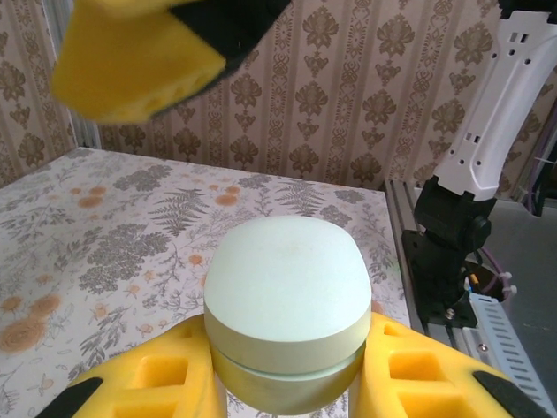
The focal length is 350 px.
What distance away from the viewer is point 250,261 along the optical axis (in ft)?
0.273

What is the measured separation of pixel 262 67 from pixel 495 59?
45.6cm

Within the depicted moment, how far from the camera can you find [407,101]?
68.7 centimetres

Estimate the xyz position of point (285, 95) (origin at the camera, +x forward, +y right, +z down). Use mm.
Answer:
(726, 14, -240)

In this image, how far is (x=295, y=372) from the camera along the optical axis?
0.216ft

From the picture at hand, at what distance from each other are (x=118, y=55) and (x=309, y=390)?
10.9cm

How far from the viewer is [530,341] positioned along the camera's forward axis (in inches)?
16.50

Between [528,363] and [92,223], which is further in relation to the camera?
[92,223]

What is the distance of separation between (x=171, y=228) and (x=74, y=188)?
0.763 feet

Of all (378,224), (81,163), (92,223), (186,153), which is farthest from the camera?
(186,153)

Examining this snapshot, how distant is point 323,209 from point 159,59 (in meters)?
0.552

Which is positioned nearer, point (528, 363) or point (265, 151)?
point (528, 363)

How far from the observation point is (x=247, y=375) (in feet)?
0.223

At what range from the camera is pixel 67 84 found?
0.099m

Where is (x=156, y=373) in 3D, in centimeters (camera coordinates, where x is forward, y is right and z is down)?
(7.0, -2.5, 3.4)

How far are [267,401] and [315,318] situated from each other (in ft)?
0.071

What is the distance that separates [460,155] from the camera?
1.319ft

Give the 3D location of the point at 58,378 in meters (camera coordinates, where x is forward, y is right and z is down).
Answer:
(0.333, -0.214, 0.166)

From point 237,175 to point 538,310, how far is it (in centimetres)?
56.5

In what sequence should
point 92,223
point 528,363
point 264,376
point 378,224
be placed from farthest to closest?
1. point 378,224
2. point 92,223
3. point 528,363
4. point 264,376

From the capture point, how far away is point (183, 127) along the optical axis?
0.807 meters

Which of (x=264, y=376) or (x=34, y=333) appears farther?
(x=34, y=333)

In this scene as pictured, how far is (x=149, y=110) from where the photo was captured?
0.120 m
